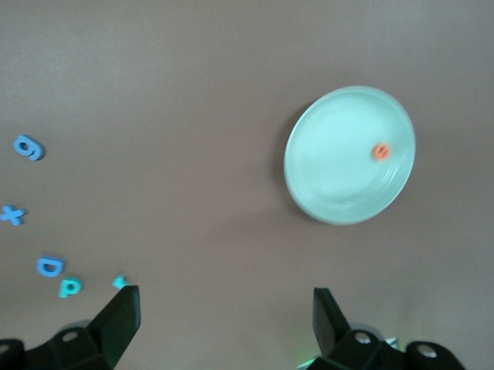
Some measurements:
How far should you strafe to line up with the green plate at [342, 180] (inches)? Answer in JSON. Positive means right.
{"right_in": 6}
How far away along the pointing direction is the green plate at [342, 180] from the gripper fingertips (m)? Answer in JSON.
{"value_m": 0.30}
